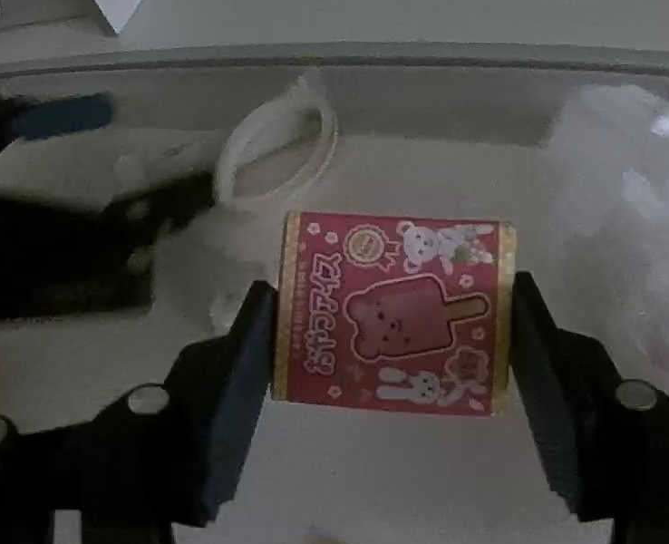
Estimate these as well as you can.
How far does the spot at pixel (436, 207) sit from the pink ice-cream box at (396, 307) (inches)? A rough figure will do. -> about 3 in
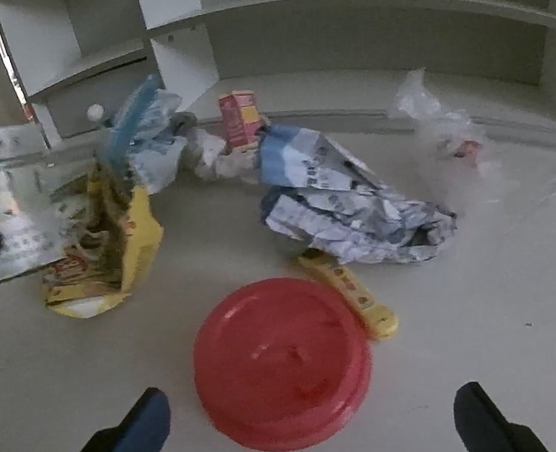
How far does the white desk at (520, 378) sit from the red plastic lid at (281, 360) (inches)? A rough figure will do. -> about 4 in
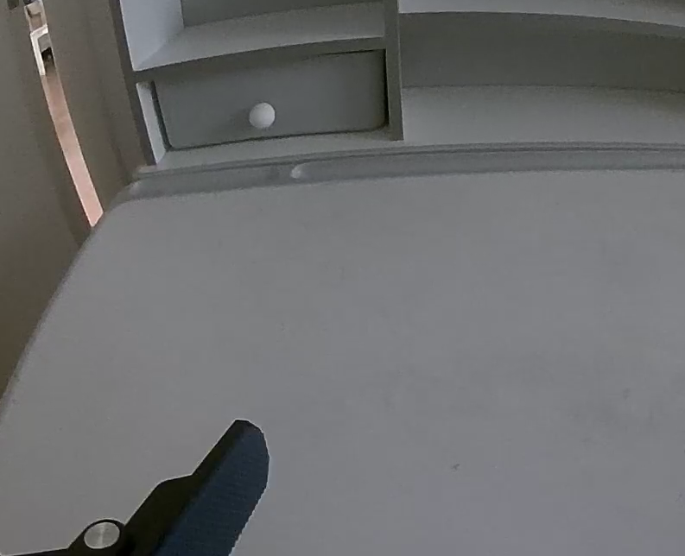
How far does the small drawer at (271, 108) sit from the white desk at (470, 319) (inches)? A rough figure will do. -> about 12 in
